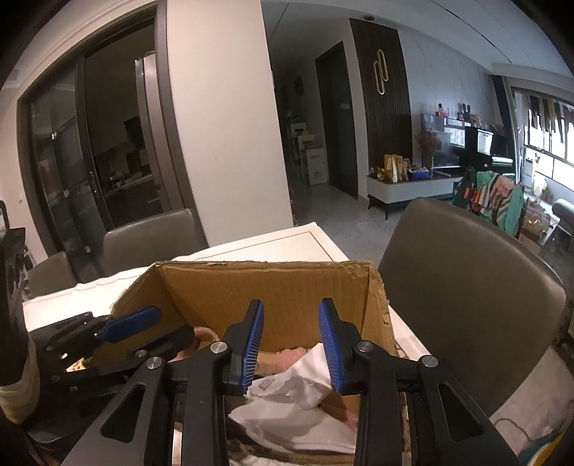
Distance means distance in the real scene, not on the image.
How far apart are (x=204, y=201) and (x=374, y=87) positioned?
2.043 metres

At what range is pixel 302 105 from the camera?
3.261 m

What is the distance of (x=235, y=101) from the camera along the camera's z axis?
39.94 inches

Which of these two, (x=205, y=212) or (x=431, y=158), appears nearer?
(x=205, y=212)

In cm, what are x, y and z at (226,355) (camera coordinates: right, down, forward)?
(-2.4, 4.1, 7.3)

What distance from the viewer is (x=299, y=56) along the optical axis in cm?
253.0

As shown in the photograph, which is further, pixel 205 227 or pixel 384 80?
pixel 384 80

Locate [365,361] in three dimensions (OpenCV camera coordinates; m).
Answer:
(0.028, 0.042, 0.071)

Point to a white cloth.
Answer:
(298, 405)

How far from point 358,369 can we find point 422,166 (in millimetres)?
2790

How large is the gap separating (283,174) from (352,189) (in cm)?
175.1

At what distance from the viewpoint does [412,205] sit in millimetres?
362

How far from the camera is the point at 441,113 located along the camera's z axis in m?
1.914

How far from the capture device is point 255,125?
3.654 feet

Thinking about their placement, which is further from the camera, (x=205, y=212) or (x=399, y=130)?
(x=399, y=130)

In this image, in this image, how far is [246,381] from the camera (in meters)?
0.068

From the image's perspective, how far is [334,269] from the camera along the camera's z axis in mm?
177

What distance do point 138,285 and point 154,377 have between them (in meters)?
0.170
